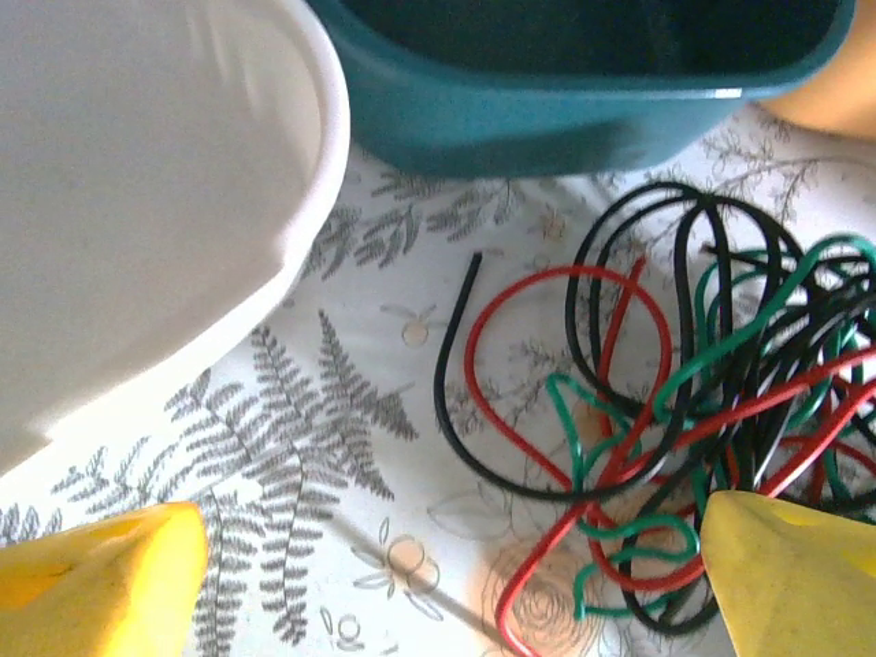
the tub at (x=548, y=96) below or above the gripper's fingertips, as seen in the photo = above
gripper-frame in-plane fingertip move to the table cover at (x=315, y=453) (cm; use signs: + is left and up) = (4.0, -3.0)
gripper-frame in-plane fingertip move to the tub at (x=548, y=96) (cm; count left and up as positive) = (-2.3, 6.7)
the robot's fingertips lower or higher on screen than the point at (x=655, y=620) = higher
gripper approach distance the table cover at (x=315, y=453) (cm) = 5.6
